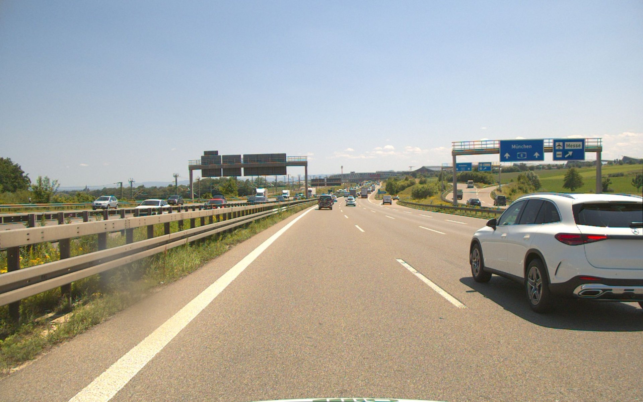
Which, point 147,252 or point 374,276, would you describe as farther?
point 374,276

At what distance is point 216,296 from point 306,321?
2168 mm

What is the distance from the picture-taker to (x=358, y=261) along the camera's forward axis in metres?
13.7

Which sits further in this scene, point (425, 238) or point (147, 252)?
point (425, 238)

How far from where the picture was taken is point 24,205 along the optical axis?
57466 millimetres

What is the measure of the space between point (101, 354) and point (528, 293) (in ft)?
22.5

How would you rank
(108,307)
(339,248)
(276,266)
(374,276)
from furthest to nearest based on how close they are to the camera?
(339,248) → (276,266) → (374,276) → (108,307)

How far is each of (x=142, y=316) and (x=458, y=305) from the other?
452 cm

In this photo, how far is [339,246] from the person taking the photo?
1809 centimetres

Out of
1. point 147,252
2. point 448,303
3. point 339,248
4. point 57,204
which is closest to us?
point 448,303

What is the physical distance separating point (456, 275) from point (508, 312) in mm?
3794

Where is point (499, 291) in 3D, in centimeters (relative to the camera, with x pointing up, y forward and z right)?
(-152, 918, 294)

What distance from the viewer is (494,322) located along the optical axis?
277 inches

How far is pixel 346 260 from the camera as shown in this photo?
45.8 feet

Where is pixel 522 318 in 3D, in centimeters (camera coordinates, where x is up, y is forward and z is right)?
(-154, 725, 262)

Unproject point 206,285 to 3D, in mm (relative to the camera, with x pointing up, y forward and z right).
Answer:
(-1506, 9703, -2160)

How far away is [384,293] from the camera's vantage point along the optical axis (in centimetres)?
913

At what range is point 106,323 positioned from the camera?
6697mm

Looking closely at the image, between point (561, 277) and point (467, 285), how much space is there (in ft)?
10.3

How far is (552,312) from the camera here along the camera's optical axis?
7.70m

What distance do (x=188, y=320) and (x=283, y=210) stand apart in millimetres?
39166

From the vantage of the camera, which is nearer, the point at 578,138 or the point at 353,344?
the point at 353,344

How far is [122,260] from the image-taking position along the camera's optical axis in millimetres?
8760
